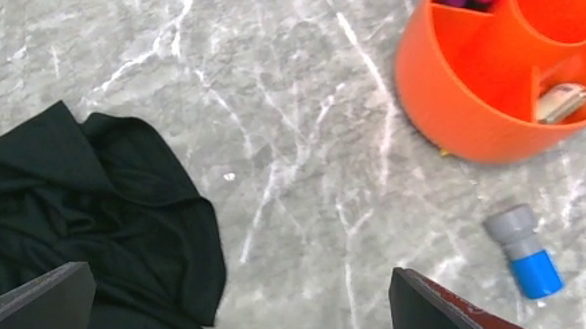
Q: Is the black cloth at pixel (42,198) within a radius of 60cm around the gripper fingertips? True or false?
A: true
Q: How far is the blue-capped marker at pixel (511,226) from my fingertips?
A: 30.1cm
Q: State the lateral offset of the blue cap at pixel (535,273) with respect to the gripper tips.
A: 20.3cm right
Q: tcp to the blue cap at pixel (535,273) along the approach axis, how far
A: 13.0cm
